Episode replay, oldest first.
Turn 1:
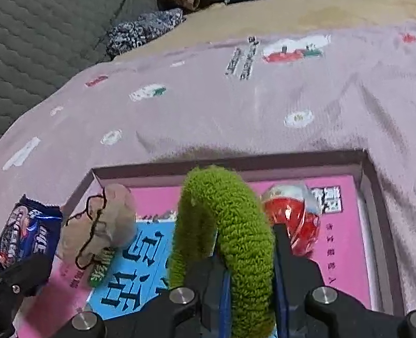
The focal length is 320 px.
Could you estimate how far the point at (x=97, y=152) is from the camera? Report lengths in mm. 444 mm
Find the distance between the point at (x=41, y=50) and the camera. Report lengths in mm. 844 mm
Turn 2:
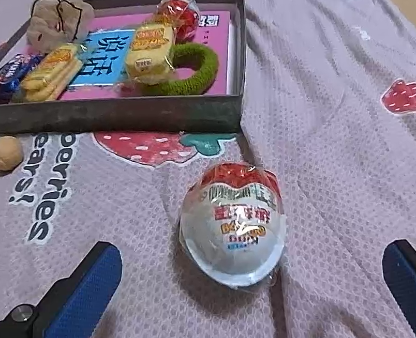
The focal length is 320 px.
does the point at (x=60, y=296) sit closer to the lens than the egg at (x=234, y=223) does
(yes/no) Yes
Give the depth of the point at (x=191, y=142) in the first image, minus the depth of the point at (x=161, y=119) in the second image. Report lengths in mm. 133 mm
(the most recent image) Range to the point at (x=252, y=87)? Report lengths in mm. 284 mm
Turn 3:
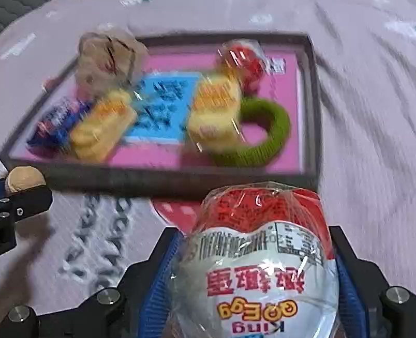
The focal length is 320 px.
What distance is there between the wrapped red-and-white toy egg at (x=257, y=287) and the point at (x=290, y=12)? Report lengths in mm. 482 mm
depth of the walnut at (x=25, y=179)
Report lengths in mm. 205 mm
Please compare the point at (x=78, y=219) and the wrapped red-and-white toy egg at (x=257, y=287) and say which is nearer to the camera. The wrapped red-and-white toy egg at (x=257, y=287)
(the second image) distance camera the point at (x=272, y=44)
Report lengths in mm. 332 mm
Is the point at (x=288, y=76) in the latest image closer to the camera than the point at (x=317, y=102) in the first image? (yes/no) Yes
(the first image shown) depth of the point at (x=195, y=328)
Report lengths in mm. 71 mm
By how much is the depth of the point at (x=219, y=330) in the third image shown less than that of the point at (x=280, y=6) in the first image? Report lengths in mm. 1037 mm
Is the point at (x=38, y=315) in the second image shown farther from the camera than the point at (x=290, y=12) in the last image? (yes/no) No
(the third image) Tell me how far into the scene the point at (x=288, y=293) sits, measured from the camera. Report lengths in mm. 75 mm
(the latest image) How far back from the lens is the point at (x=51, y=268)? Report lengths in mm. 213 mm
